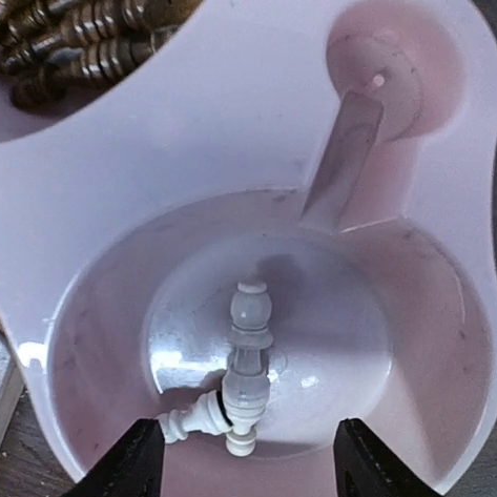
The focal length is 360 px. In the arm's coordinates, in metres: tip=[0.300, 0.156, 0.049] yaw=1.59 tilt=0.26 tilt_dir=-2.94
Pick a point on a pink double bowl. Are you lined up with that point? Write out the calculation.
Pink double bowl: pixel (304, 144)
Going straight down, the gripper lands at: (250, 407)
Offset right in the picture ≈ 0.012 m
Offset up in the picture ≈ 0.078 m
Picture right, in the arm's axes = (cos(yaw), sin(yaw)) = (cos(1.59), sin(1.59)) = (-0.019, 1.000)
Picture up, in the arm's axes = (-sin(yaw), cos(yaw)) = (-1.000, -0.019)
Move = offset right · picture right + offset up · picture up = 0.012 · (-0.019, 1.000) + 0.078 · (-1.000, -0.019) = (-0.078, 0.011) m
Goal = tip + move = (0.300, 0.156) + (-0.078, 0.011) = (0.222, 0.167) m
Distance to move = √((-0.078)² + 0.011²) = 0.079 m
Lined up (within 0.02 m)? 0.079 ≥ 0.02, so no
